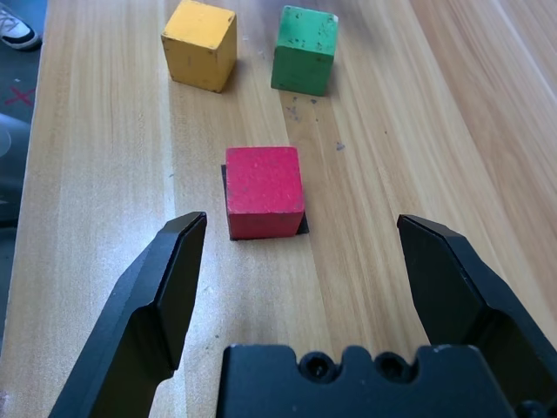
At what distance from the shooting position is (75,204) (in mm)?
209

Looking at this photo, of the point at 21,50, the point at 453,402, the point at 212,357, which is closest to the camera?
the point at 453,402

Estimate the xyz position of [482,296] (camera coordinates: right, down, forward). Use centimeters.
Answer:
(4.9, 2.0, 8.0)

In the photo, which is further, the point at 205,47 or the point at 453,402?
the point at 205,47

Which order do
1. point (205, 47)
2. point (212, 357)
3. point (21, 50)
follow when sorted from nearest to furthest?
point (212, 357) < point (205, 47) < point (21, 50)

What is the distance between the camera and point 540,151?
254 millimetres

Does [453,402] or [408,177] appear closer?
[453,402]

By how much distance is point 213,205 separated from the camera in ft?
0.71

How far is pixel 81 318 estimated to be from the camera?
0.600 ft

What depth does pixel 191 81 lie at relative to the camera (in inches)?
9.80

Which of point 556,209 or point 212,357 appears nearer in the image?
point 212,357

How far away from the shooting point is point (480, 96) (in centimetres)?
27.4

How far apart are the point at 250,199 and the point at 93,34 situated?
204 mm

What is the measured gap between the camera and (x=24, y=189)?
0.21 metres

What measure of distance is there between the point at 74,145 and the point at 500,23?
0.38m

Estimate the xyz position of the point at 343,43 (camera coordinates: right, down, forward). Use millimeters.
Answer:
(59, -140, 288)

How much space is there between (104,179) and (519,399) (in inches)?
8.79

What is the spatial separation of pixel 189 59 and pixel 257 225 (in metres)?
0.13

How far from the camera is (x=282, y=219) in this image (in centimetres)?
18.5

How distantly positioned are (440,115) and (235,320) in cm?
21.4

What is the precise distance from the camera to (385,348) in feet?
0.62

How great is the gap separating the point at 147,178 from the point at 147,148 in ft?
0.07

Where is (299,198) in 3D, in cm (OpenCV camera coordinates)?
(1.4, -0.6, 18.0)
